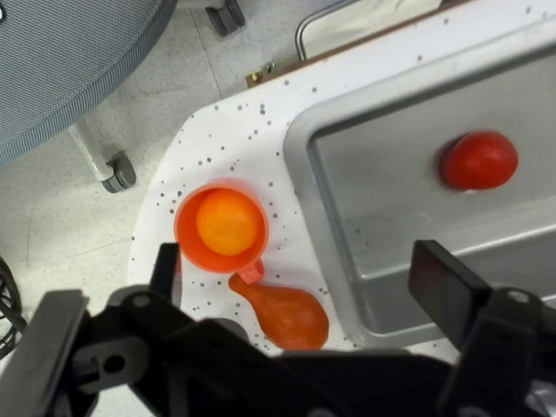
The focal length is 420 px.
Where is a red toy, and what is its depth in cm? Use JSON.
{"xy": [481, 159], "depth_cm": 28.6}
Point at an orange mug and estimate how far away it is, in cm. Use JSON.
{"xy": [187, 234], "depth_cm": 26.9}
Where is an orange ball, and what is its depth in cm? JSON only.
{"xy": [229, 222], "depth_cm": 25.9}
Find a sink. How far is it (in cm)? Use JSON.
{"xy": [377, 197], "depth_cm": 33.0}
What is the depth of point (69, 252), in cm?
96.9
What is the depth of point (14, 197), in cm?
94.4
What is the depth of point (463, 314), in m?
0.129
